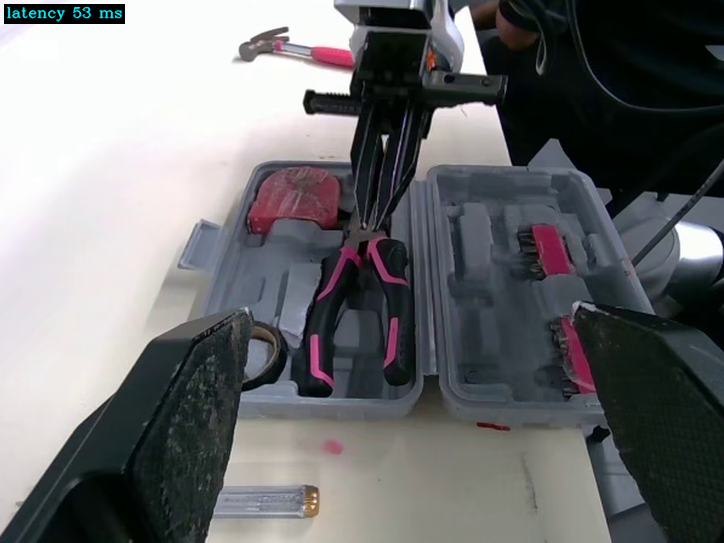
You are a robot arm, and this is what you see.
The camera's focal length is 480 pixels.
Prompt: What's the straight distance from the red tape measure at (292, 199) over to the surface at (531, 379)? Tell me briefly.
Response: Around 18.0 centimeters, point to point.

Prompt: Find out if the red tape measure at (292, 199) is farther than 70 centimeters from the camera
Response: nope

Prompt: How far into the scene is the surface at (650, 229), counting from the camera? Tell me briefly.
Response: 40.6 centimeters.

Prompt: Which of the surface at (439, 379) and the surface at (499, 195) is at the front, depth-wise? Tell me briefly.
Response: The surface at (439, 379).

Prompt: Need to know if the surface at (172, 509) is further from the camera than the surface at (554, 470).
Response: nope

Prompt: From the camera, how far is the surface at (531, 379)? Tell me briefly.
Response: 23.1 centimeters.

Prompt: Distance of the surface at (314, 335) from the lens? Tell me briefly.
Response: Maybe 23.6 centimeters.

